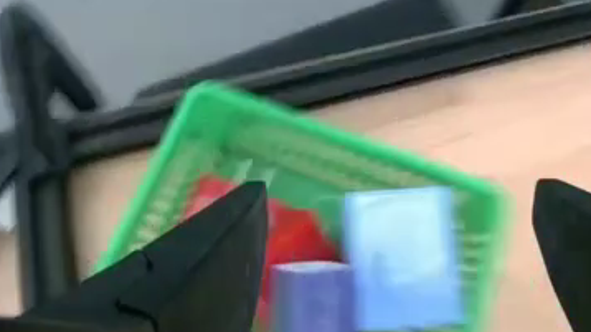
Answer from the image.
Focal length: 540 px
Prompt: Would 'it's to the right of the red block seen at (x=288, y=240)' be a correct hint for locating the light-blue block seen at (x=398, y=256) in this photo?
Response: Yes.

Prompt: If a vertical line is drawn on the image halfway between the smaller blue block seen at (x=309, y=308) and the light-blue block seen at (x=398, y=256), is the smaller blue block seen at (x=309, y=308) to its right or left?
Response: Left.

